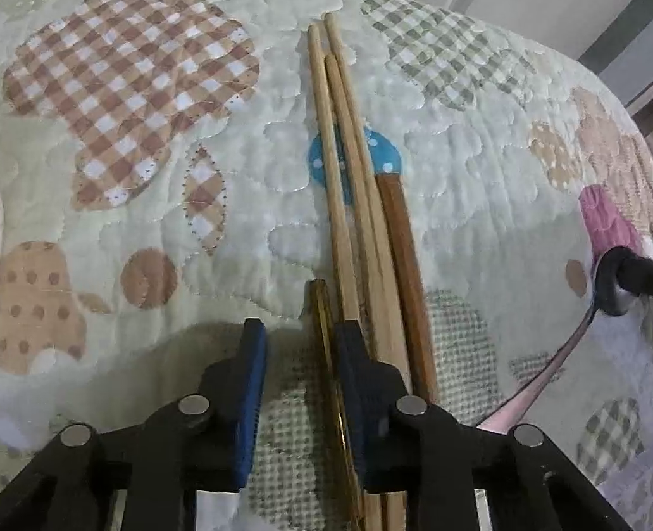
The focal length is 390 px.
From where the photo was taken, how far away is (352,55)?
18.2 centimetres

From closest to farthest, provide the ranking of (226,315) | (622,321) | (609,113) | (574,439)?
(226,315) → (574,439) → (622,321) → (609,113)

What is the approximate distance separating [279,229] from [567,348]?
14.9cm

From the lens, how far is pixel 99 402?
10.7 centimetres

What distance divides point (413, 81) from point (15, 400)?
0.756 feet

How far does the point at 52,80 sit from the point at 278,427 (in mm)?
180

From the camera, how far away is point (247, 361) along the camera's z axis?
0.098 metres

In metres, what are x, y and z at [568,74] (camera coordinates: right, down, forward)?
(0.204, -0.152, 0.248)

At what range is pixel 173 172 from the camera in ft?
0.454

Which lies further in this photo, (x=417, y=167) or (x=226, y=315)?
(x=417, y=167)

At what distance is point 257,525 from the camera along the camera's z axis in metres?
0.108

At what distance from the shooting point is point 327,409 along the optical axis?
12.8 centimetres

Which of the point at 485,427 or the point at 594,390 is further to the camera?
the point at 594,390

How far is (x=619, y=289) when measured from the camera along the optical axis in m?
0.175

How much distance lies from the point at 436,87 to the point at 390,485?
0.192 meters

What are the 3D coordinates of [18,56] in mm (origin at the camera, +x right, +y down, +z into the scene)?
(-159, -107, 132)

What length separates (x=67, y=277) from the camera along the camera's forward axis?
0.380ft

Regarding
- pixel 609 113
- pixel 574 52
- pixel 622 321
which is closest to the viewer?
pixel 622 321

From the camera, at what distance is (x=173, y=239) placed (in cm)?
13.1

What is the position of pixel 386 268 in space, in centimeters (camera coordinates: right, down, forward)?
(2.2, 0.1, 14.4)

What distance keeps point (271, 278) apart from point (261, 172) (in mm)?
43

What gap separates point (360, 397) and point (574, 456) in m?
0.145

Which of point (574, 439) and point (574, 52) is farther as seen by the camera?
point (574, 52)
